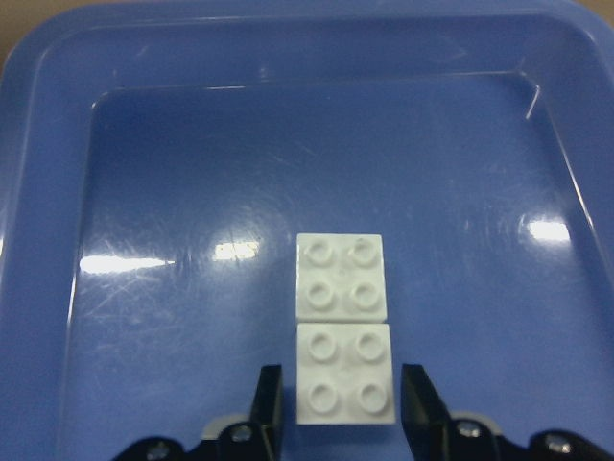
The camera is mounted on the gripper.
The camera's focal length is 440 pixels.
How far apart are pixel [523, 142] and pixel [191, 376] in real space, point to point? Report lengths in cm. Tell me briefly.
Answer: Best guess: 17.9 cm.
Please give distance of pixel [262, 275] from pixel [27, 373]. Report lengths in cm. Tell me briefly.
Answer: It comes to 8.7 cm.
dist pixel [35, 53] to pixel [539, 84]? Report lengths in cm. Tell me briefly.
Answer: 23.0 cm
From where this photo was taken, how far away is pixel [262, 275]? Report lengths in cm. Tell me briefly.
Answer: Close to 17.9 cm.
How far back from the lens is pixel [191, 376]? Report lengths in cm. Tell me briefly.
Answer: Roughly 16.3 cm from the viewpoint.
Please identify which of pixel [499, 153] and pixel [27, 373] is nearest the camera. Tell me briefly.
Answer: Pixel [27, 373], by the look of it.
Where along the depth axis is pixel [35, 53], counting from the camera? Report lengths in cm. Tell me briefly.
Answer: The camera is 18.1 cm from pixel [35, 53].
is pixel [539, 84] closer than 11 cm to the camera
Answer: nope
